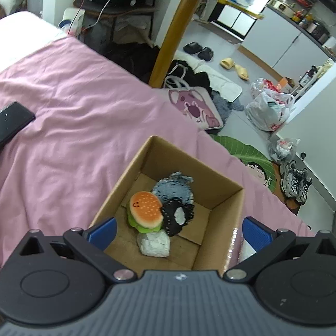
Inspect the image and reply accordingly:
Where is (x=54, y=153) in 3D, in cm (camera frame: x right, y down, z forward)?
(-18.6, -2.4, 27.5)

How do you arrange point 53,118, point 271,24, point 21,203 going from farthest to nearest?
1. point 271,24
2. point 53,118
3. point 21,203

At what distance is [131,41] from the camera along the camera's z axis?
1.028 m

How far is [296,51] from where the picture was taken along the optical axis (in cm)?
139.7

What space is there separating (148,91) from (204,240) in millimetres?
305

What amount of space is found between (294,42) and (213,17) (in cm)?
123.3

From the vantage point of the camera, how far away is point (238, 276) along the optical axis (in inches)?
2.25

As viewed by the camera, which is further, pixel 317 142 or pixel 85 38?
pixel 317 142

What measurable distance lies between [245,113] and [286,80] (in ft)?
1.839

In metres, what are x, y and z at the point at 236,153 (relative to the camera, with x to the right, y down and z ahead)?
(0.373, -0.079, 0.997)

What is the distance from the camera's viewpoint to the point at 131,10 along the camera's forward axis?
2.312 ft

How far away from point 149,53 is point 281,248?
3.618ft

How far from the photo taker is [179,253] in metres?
0.257

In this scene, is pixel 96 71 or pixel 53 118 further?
pixel 96 71

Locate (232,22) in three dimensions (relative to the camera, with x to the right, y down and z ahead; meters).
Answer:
(0.838, -1.984, 1.947)

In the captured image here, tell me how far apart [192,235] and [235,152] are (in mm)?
821

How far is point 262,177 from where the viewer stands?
0.979m

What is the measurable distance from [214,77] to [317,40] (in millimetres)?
1461

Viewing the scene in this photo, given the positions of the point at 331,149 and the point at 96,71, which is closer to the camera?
the point at 96,71

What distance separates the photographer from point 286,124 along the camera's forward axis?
1031 millimetres

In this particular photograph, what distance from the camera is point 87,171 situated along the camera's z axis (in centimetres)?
28.0

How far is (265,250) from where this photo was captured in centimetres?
7.1

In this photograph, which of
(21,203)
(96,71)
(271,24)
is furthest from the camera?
(271,24)
